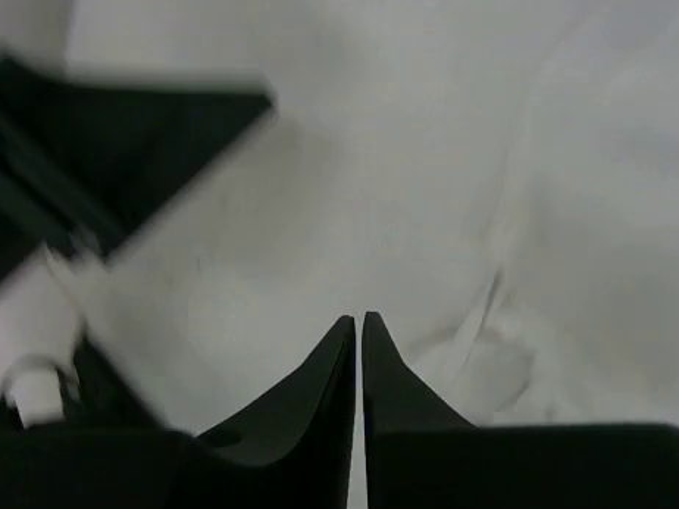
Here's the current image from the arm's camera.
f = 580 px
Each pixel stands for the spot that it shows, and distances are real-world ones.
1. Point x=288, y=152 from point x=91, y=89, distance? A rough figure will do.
5 inches
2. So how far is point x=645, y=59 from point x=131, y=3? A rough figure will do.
16 inches
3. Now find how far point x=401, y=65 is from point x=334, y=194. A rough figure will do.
3 inches
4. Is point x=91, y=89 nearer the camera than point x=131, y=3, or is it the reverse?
point x=91, y=89
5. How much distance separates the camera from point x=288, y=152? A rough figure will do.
13 inches
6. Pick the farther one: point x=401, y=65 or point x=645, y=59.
point x=401, y=65
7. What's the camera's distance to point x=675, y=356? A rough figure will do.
7 inches
